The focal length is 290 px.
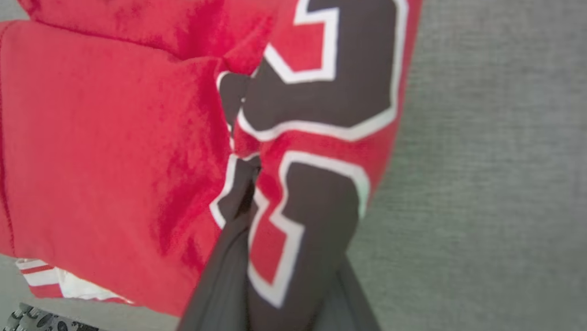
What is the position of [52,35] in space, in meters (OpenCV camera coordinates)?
(-0.116, -0.063, 0.125)

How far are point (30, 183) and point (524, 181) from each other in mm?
233

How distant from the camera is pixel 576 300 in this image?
11.4 centimetres

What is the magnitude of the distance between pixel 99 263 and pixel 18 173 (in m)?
0.067

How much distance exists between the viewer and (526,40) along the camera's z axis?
108mm

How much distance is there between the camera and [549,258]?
114 millimetres

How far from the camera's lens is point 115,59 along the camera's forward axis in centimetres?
12.1

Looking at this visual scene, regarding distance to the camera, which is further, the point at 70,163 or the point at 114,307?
the point at 114,307

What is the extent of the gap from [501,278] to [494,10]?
0.347 ft

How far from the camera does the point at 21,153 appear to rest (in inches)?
5.44

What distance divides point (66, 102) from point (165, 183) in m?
0.067

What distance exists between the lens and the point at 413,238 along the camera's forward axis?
12.5 centimetres

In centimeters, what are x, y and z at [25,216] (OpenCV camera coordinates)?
(-15.3, 2.9, 14.8)

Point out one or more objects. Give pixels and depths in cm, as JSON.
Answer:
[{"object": "garment", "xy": [96, 145], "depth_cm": 12.8}]

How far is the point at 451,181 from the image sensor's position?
0.119 meters

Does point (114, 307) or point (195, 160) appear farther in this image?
point (114, 307)

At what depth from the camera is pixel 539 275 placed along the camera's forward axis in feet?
0.381

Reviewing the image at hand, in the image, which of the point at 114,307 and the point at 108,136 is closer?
the point at 108,136
